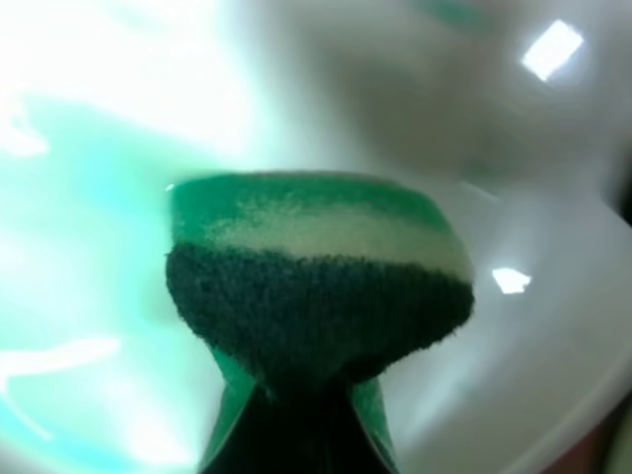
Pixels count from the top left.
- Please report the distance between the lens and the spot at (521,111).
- Depth: 10.0 centimeters.
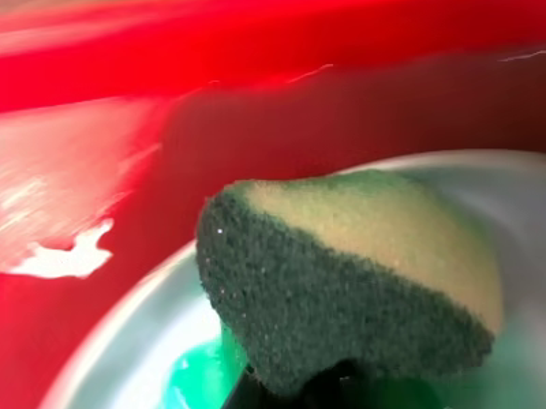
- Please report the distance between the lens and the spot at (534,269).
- Depth: 10.5 centimeters.
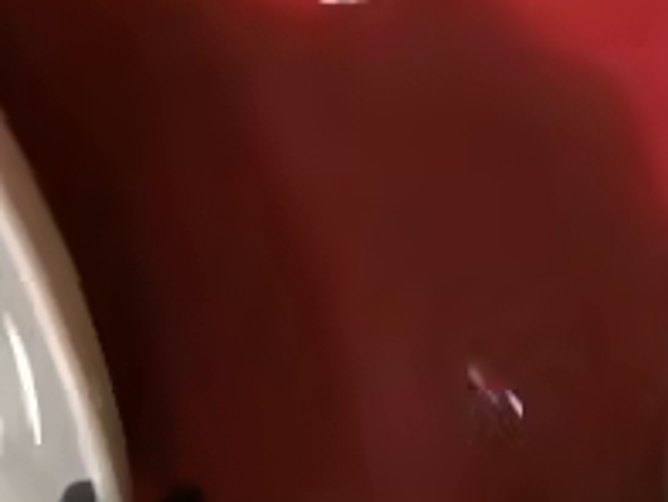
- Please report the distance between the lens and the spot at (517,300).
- Depth: 9.5 centimeters.
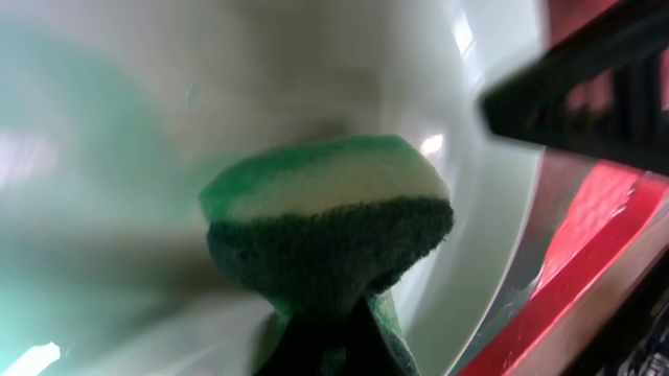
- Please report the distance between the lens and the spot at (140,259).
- Depth: 7.8 centimeters.
